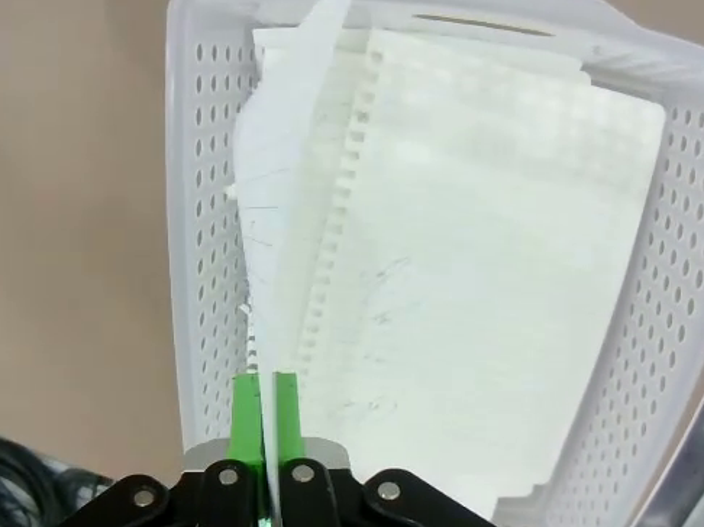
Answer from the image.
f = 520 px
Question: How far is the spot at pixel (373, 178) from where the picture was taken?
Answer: Roughly 23.6 cm

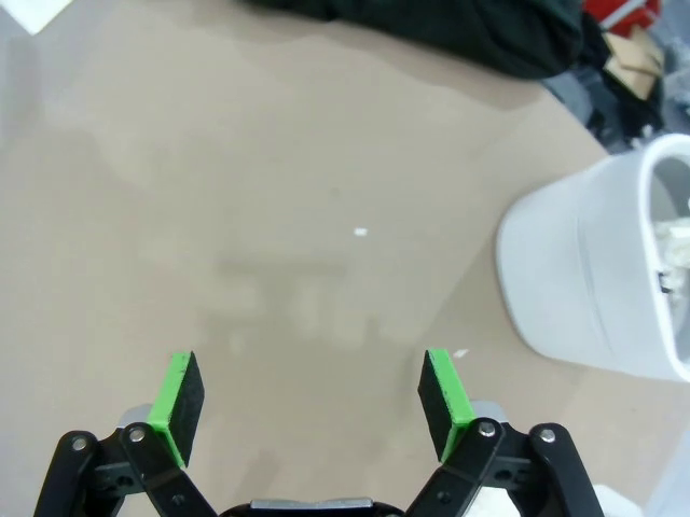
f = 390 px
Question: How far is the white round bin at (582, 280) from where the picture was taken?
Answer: Roughly 18.3 cm

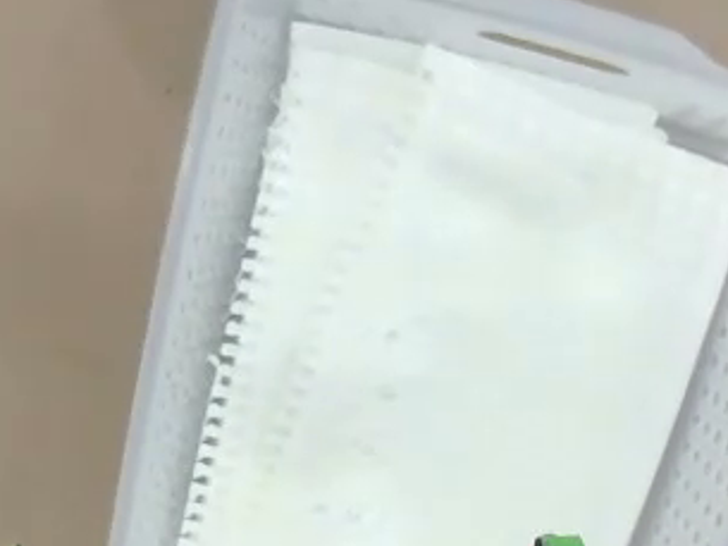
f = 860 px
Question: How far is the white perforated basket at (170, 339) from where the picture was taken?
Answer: Roughly 28.2 cm

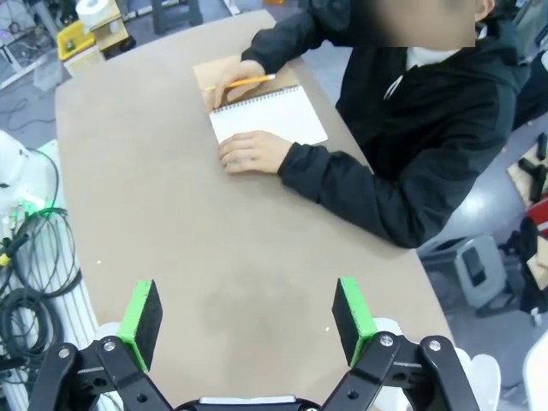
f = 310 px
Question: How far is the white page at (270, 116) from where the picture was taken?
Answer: Roughly 61.1 cm

